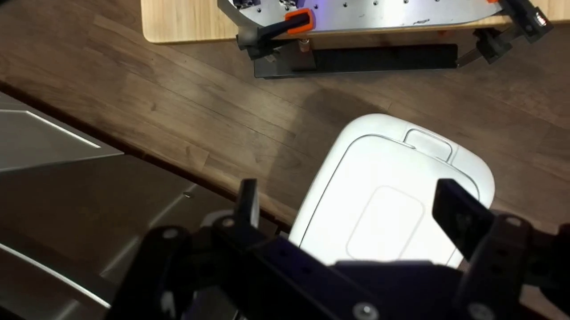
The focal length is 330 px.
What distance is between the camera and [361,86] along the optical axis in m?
1.139

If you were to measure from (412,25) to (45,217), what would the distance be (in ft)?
2.432

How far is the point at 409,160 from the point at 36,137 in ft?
3.483

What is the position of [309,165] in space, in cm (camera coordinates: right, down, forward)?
(8.6, 1.7, 122.0)

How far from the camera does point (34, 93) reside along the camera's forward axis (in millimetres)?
1355

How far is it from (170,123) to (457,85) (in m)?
1.049

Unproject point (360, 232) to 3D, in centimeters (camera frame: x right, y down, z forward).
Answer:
(14.3, 14.1, 63.9)

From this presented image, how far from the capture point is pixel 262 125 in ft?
4.053

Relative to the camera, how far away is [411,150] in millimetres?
613

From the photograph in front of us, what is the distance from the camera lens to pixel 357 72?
1084 mm

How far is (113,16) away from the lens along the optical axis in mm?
1287

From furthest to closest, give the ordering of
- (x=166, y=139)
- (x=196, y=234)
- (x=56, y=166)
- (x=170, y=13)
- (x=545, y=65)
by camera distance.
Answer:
(x=166, y=139), (x=545, y=65), (x=56, y=166), (x=170, y=13), (x=196, y=234)

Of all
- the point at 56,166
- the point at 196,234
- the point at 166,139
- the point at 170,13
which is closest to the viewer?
the point at 196,234

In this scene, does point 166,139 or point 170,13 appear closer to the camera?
point 170,13

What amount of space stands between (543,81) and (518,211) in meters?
0.425

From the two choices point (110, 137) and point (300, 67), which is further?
point (110, 137)

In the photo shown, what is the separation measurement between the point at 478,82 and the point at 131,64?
1.265 metres

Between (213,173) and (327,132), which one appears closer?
(327,132)

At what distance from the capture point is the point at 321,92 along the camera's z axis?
1178mm

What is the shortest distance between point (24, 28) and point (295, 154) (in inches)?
48.18

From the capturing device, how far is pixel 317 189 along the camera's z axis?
0.651 metres

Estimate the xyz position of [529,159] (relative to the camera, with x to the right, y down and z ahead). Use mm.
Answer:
(784, -5, 1056)

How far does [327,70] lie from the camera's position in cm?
109.5
